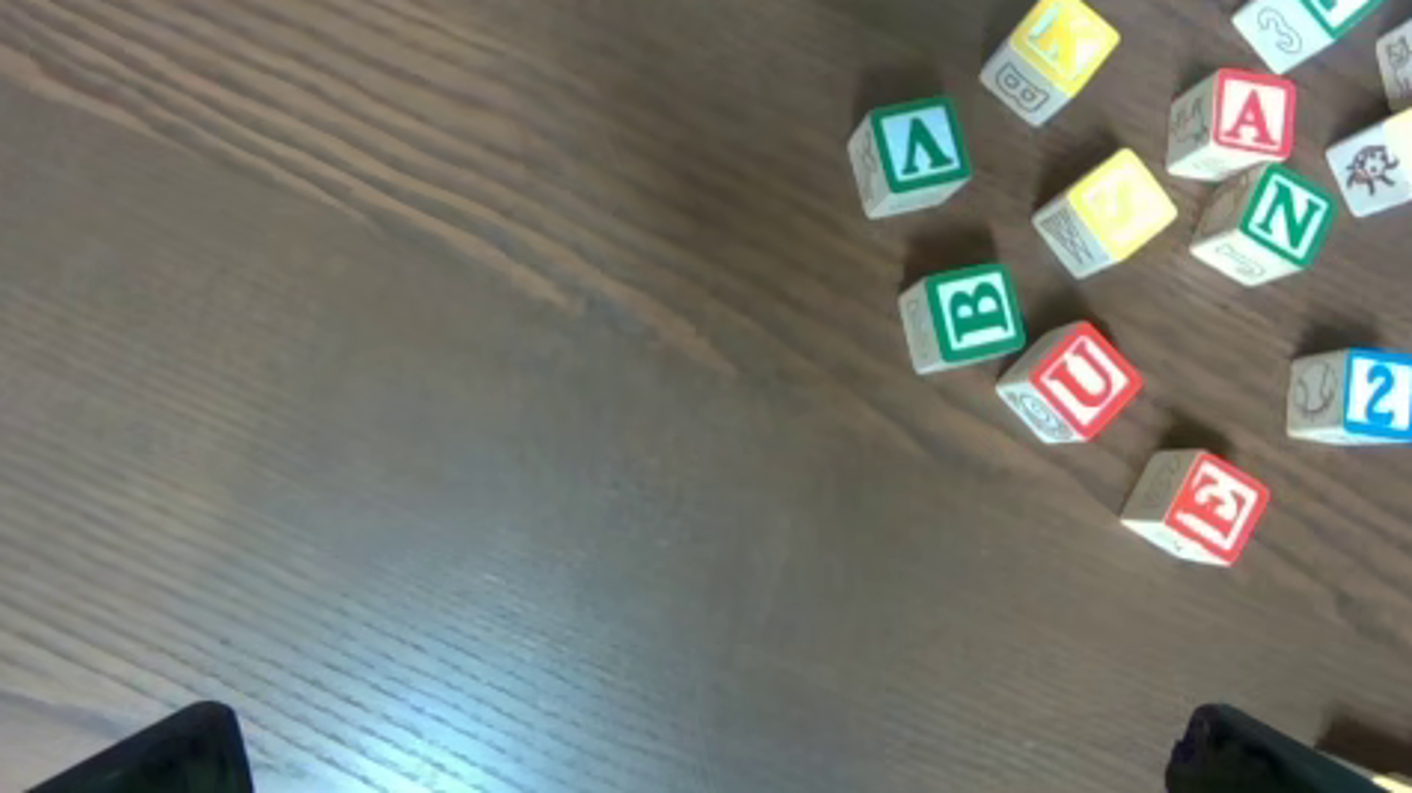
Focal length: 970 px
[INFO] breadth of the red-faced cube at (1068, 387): 3.8cm.
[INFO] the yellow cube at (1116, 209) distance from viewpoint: 32.9cm.
